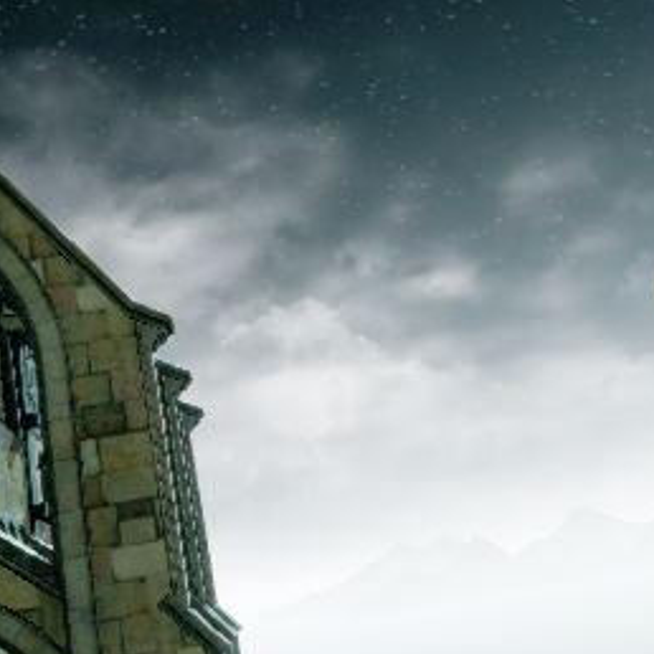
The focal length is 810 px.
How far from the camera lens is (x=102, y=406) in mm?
15585

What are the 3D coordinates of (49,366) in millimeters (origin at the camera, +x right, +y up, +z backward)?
(-5691, -784, -15669)

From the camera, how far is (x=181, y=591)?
48.3 ft

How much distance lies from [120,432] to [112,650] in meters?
3.97

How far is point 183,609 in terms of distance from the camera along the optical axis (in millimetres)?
14438

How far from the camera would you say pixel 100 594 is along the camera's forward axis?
47.6 ft

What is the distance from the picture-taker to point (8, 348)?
80.4 ft

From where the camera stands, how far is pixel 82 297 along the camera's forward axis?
16248 mm

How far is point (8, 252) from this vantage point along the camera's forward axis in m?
16.4

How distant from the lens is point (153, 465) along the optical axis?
15322 millimetres

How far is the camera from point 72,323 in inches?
633

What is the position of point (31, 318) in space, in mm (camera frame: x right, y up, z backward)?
(-6176, 193, -15942)

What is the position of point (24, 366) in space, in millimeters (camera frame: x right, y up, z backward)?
(-9987, -1264, -25122)
